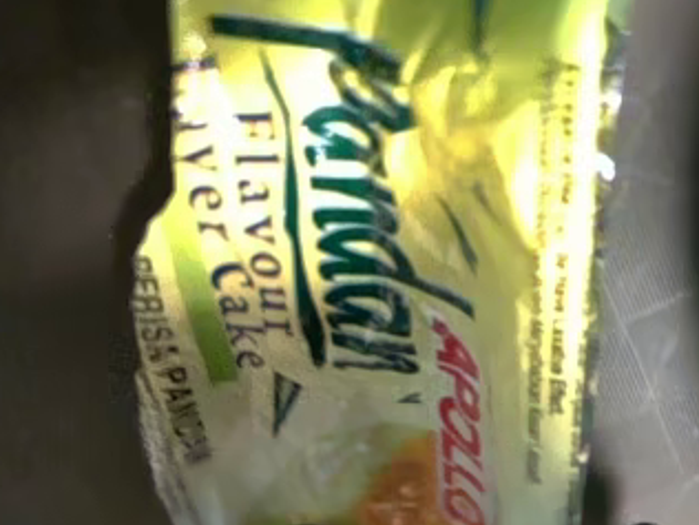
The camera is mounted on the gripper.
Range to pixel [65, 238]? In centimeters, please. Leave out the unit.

9.7

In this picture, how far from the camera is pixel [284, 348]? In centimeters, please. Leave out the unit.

8.2

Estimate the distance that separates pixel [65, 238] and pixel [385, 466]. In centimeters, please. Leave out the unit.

4.9

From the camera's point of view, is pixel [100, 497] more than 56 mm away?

yes

